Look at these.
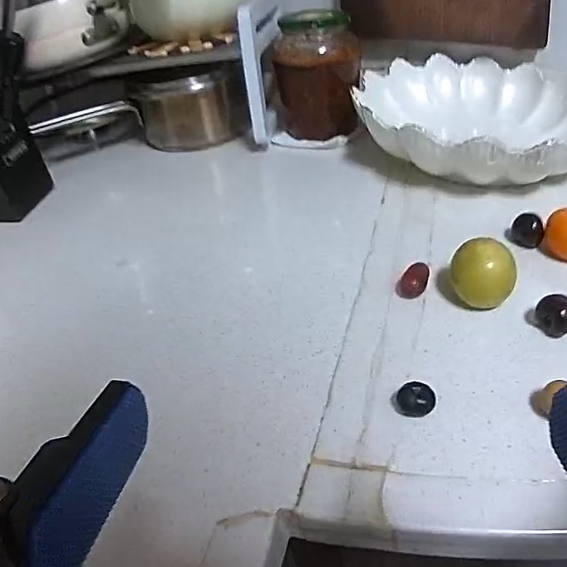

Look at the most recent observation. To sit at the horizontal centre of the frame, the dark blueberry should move left.
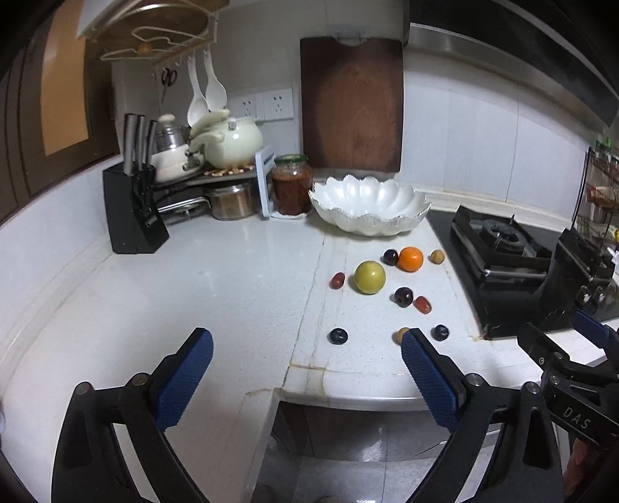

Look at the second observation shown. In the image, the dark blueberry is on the right.
